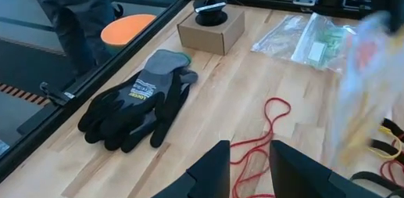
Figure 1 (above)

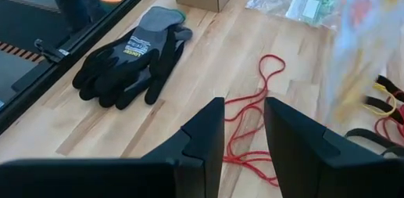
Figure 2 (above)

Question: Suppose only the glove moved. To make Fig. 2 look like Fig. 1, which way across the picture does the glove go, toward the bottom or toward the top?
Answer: toward the bottom

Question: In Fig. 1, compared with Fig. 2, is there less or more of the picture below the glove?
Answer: less

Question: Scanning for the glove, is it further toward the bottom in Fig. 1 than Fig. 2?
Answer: yes

